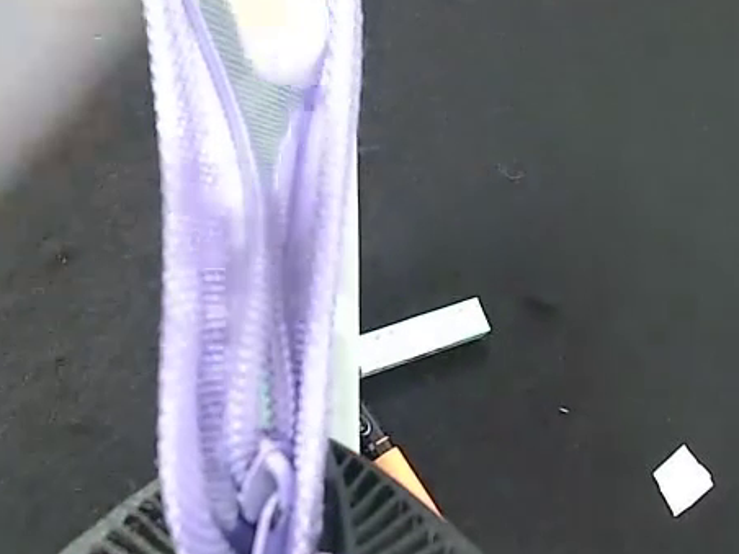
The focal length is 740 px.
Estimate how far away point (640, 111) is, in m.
0.356
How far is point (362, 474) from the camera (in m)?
0.118
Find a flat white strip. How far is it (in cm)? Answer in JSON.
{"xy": [424, 334], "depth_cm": 31.0}
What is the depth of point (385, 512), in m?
0.109
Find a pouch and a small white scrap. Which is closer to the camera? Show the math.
Pouch: at (257, 263), depth ~ 10.7 cm
Small white scrap: at (684, 481), depth ~ 31.7 cm
Compare the depths: 10.7 < 31.7
Answer: pouch
